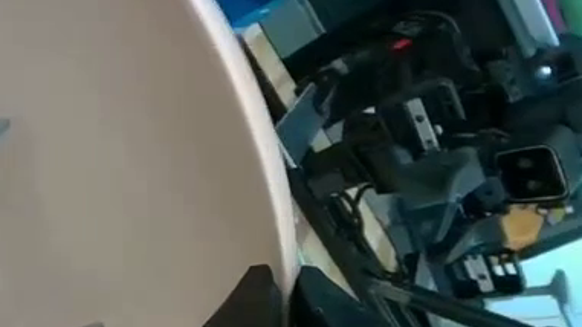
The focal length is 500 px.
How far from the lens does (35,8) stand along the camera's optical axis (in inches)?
4.57

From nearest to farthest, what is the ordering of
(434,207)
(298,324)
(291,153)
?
1. (298,324)
2. (434,207)
3. (291,153)

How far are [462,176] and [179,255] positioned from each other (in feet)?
0.954

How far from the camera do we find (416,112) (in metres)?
0.400

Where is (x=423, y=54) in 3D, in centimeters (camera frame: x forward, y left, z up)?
(69.2, -17.1, 14.2)

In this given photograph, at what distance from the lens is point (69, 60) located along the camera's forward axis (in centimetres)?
11.9

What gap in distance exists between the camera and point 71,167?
132mm

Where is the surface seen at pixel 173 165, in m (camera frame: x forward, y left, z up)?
(0.118, 0.029, -0.001)

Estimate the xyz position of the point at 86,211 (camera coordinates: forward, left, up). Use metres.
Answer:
(0.135, 0.059, -0.014)

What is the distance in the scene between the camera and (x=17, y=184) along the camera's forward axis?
0.139 metres

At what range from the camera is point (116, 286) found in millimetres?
138

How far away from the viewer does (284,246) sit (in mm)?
105

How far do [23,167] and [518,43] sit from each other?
81.0 cm

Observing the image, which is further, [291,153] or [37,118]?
[291,153]

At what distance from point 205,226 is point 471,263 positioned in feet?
1.130

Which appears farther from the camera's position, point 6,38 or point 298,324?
point 6,38

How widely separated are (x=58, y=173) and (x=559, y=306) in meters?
1.916

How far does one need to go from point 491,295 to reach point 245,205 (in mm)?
377

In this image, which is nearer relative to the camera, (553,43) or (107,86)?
(107,86)

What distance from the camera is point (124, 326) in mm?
138

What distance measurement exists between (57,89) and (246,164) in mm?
58

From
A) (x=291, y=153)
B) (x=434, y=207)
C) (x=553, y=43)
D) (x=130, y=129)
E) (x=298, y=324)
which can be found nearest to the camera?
(x=298, y=324)

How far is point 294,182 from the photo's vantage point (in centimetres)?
57.1
